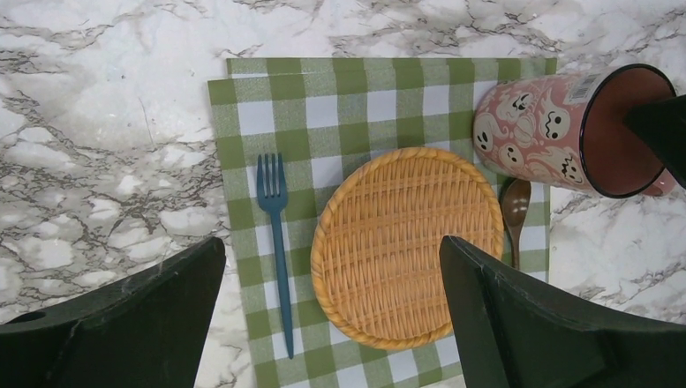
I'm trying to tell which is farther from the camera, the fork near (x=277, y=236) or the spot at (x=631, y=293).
The spot at (x=631, y=293).

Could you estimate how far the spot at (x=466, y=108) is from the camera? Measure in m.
The spot at (x=466, y=108) sits about 0.334m away.

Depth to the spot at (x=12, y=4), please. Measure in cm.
Roughly 23.7cm from the viewpoint.

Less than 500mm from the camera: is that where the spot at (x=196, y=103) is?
yes

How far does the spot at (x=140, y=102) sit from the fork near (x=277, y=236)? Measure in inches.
That's roughly 5.3in.

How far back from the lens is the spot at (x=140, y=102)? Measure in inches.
Depth: 10.5in.

